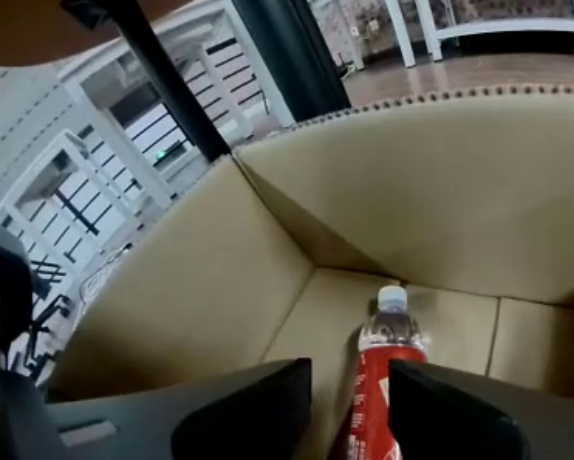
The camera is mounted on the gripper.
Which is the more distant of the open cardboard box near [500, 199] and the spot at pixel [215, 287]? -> The spot at pixel [215, 287] is farther.
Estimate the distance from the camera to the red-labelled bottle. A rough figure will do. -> 124 mm from the camera.
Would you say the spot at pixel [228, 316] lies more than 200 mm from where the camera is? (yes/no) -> yes
